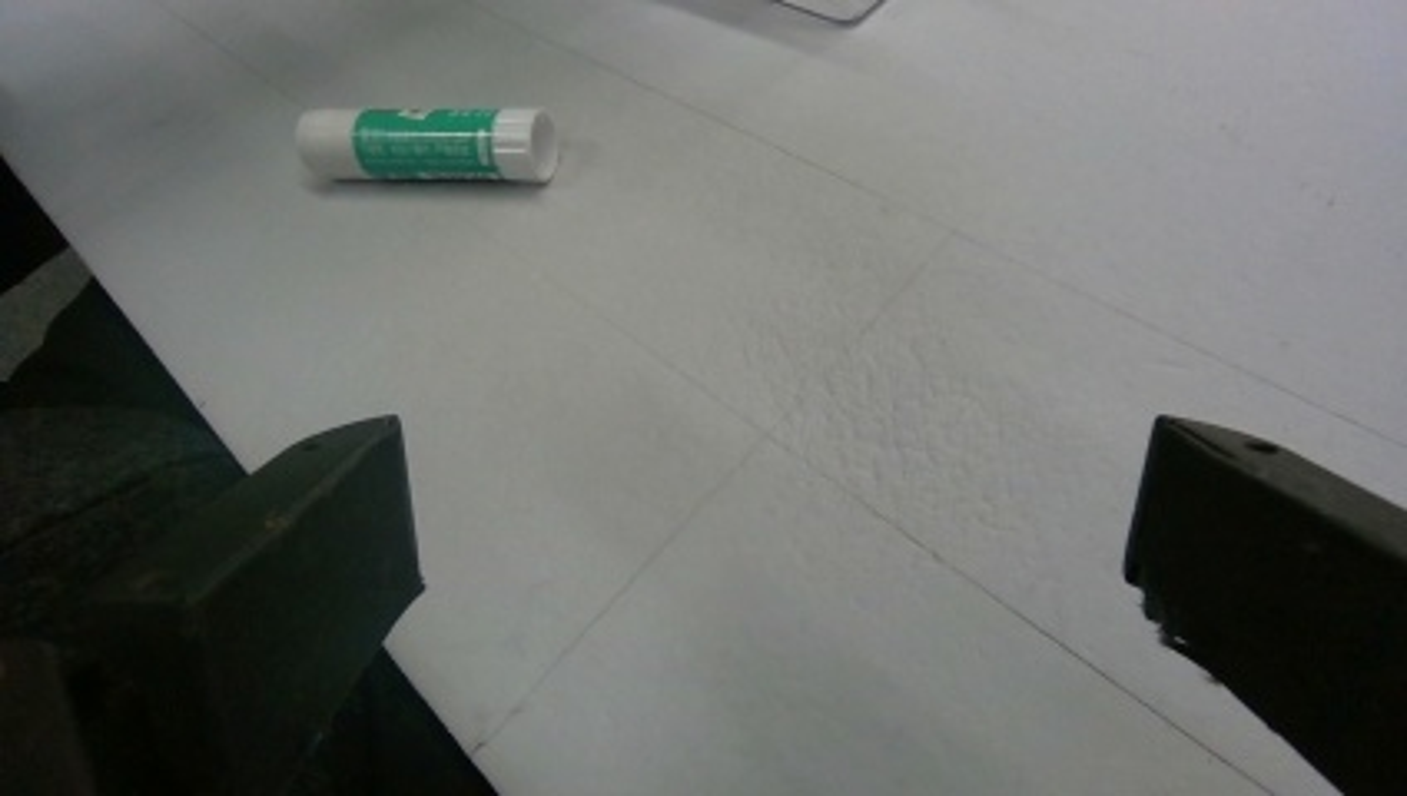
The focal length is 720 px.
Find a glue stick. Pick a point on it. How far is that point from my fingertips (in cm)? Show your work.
Where the fingertips would meet: pixel (759, 439), depth ≈ 11.2 cm
Glue stick: pixel (419, 140), depth ≈ 25.7 cm
Ahead = object depth - fingertip depth = 25.7 - 11.2 = 14.5 cm
Right of the fingertips ≈ -11.0 cm
Down from the fingertips ≈ -9.8 cm
Straight-line distance = √(ahead² + right² + down²) = √(14.5² + (-11.0)² + (-9.8)²) = 20.7 cm
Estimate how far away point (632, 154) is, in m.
0.270
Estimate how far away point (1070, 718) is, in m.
0.155
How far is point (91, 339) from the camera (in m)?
0.356
